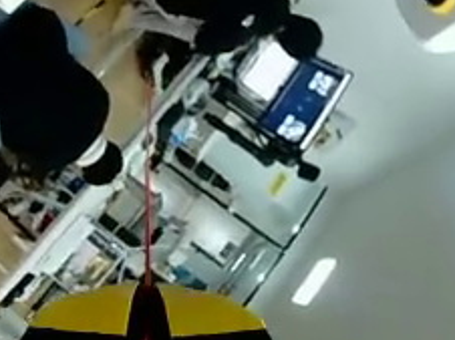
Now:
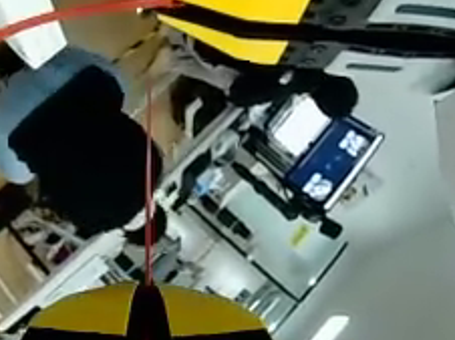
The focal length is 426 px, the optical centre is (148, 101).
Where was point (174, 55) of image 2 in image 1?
[136, 11]
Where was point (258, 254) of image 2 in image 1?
[239, 206]
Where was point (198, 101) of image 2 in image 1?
[164, 56]
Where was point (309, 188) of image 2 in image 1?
[283, 130]
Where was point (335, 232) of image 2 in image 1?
[313, 175]
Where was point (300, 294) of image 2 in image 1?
[285, 242]
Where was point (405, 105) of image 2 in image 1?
[371, 44]
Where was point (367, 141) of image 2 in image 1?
[336, 80]
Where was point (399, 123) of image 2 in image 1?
[366, 63]
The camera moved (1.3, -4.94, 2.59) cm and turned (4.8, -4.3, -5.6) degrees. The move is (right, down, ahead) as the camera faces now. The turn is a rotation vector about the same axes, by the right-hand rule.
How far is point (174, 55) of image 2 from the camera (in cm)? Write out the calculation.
Match in image 1: (136, 11)
Lens distortion: small
Corrected for the turn = (136, 11) rotated by (-4.8, 4.3, 5.6) degrees = (175, 48)
Parallax in y = 48 - 55 = -7 px, too small to triangulate
Depth by eye ≈ 249.7 cm
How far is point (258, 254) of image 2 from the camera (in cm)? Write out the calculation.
Match in image 1: (239, 206)
Lens distortion: too large to triangulate
Depth by eye ≈ 578.3 cm
